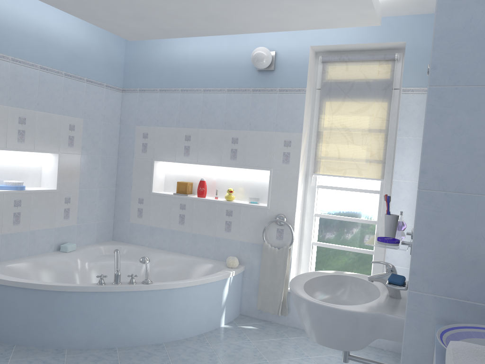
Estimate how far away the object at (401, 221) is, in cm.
202.8
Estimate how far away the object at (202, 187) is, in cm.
407.1
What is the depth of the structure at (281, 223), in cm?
363.6
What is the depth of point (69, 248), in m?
3.801
